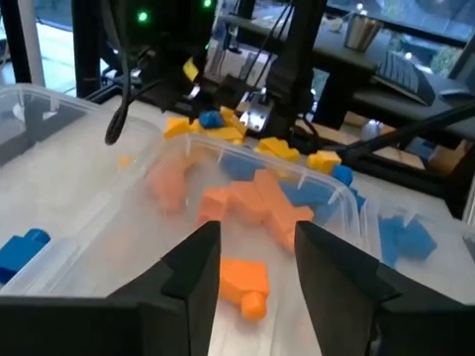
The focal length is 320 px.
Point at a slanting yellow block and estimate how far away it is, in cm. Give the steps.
Position in the image: (323, 159)
Endpoints: (311, 155), (334, 165)
Size in the image = √((334 − 311)² + (165 − 155)²) = 25 px
Physical size ≈ 4.6 cm
Distance from the camera = focal length × physical size ÷ size in the image = 320 × 4.6 ÷ 25 = 58.9 cm
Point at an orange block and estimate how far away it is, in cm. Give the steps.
Position in the image: (243, 281)
Endpoints: (243, 315), (245, 261)
Size in the image = √((245 − 243)² + (315 − 261)²) = 54 px
Physical size ≈ 5.7 cm
Distance from the camera = focal length × physical size ÷ size in the image = 320 × 5.7 ÷ 54 = 33.8 cm
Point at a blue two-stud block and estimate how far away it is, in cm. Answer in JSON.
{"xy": [22, 247], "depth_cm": 31.6}
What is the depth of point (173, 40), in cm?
36.2
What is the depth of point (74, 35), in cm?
176.2
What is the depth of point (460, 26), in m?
2.529
